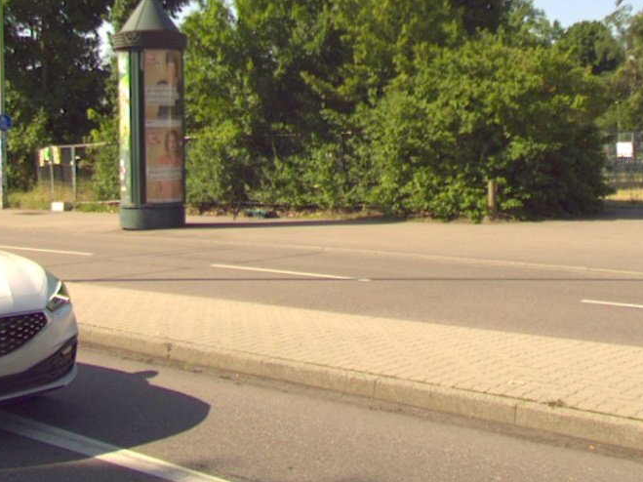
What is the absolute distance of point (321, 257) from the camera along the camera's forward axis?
54.4 feet

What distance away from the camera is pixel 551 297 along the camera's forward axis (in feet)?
37.7

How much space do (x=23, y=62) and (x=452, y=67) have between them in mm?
21286

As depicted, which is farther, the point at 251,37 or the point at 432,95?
the point at 251,37

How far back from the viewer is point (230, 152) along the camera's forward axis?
86.0 feet

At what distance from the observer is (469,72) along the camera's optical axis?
22327 millimetres

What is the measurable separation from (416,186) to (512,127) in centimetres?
255

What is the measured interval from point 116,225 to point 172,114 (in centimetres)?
445

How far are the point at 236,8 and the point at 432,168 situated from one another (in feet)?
26.7

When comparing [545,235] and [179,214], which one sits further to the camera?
[179,214]

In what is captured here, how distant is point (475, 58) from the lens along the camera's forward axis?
74.1 ft

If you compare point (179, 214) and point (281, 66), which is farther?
point (281, 66)

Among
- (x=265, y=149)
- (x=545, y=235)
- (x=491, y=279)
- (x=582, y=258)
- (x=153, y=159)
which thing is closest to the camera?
(x=491, y=279)

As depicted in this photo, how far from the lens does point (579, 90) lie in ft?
75.5

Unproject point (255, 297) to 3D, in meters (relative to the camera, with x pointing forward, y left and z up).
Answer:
(11.32, 0.77, -0.62)

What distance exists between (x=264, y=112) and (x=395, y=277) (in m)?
13.0

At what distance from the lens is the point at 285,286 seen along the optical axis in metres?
12.6

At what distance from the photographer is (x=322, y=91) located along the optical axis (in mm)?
23938

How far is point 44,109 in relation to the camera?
37.7m

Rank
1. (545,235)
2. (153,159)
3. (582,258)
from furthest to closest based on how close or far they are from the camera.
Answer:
(153,159) > (545,235) > (582,258)

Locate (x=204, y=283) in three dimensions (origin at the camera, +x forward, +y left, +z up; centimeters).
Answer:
(1279, 153, -53)

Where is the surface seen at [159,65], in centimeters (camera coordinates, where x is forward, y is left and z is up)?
(2160, 364, 384)

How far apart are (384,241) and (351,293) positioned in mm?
7125
